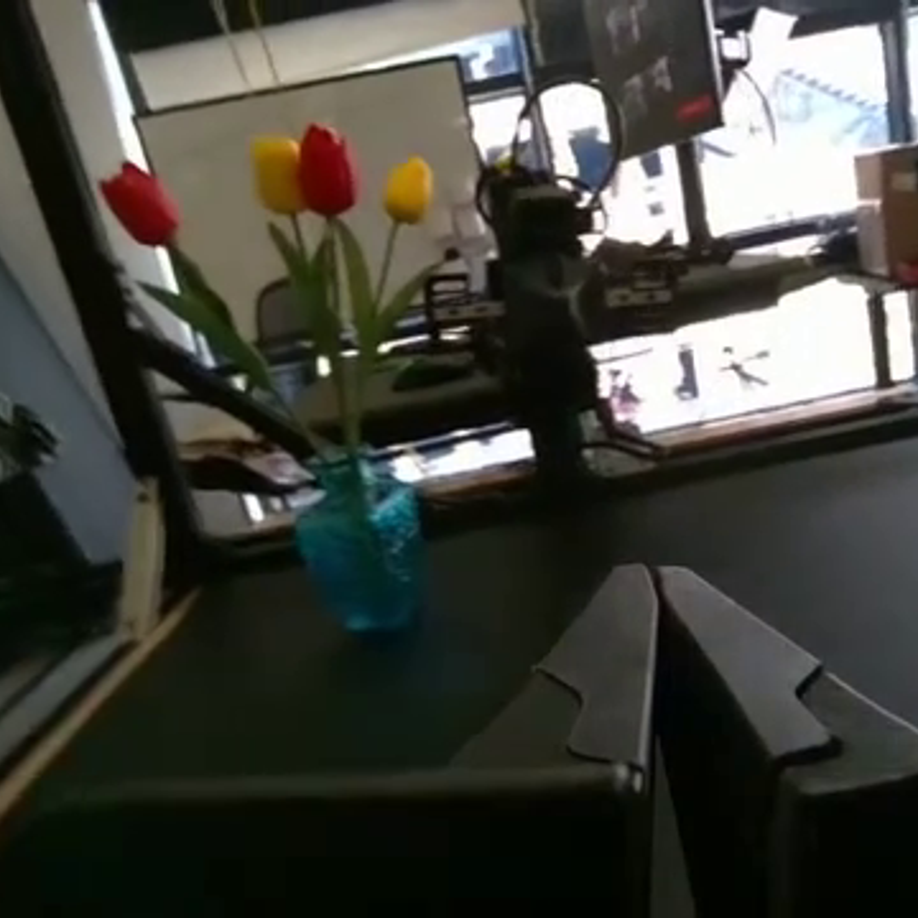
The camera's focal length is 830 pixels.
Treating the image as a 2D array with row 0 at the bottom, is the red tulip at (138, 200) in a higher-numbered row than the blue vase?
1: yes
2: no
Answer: 1
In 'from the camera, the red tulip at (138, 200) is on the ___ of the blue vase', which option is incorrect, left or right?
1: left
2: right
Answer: 2
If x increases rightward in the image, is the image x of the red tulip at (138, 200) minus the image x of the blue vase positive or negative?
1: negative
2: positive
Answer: 1
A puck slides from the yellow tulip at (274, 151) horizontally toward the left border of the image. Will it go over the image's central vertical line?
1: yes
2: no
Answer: 2
